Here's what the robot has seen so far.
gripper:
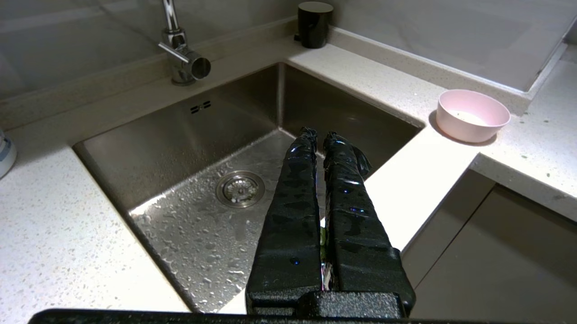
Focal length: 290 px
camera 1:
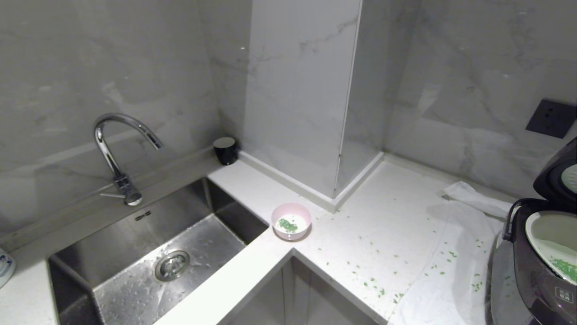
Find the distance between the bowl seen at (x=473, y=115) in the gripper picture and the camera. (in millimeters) 564 mm
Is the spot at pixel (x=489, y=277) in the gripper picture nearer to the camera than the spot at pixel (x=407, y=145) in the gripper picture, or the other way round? The spot at pixel (x=407, y=145) in the gripper picture
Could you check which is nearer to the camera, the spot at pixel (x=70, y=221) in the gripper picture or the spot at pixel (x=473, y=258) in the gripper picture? The spot at pixel (x=70, y=221) in the gripper picture
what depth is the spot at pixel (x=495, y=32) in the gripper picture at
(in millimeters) 559 mm
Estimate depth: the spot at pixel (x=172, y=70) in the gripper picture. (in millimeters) 591 mm
